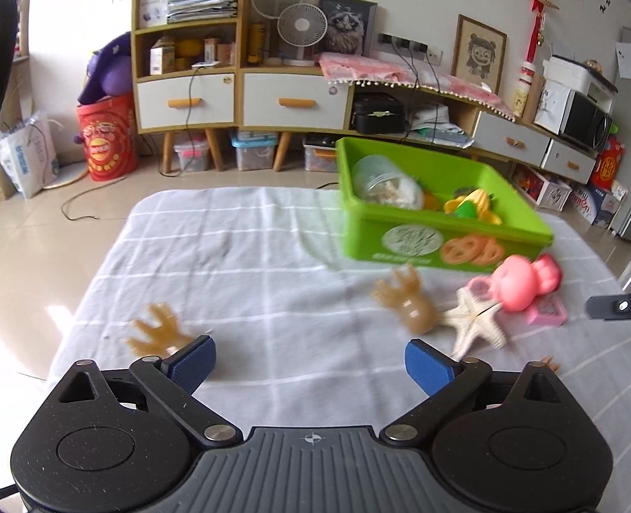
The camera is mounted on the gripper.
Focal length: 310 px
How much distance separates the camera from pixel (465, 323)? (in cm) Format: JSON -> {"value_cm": 22.6}
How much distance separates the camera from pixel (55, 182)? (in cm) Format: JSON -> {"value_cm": 101.3}
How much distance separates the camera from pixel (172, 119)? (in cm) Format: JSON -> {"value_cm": 92.5}
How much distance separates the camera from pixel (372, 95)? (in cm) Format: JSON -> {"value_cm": 103.2}
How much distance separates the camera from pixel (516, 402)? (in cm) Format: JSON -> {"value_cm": 6.2}
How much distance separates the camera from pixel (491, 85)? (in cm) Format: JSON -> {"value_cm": 116.0}
